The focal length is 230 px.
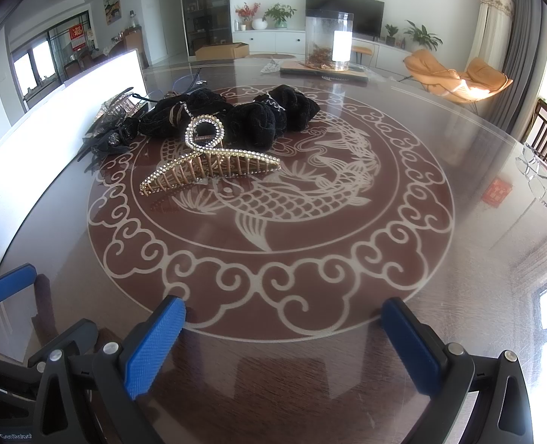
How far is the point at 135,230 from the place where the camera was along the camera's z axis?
146 millimetres

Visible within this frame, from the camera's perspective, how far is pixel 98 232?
0.481 ft

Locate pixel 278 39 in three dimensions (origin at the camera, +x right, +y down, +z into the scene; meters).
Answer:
(0.032, -2.135, 2.091)

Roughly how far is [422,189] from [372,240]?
80 millimetres

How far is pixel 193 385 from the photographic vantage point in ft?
0.29

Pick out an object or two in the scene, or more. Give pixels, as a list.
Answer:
- counter [485, 206]

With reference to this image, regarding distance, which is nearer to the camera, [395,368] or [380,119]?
[395,368]

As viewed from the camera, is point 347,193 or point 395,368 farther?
point 347,193

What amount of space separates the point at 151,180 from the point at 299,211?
0.358 feet

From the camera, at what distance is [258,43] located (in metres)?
2.22

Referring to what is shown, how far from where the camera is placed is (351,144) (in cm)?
20.2

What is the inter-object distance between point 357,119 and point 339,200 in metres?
0.14

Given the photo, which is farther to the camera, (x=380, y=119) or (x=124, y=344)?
(x=380, y=119)

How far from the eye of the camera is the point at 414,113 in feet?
0.87

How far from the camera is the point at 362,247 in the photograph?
0.13m

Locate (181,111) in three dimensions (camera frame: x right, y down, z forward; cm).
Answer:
(-8.7, -10.5, 19.0)

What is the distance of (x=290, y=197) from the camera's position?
0.524ft
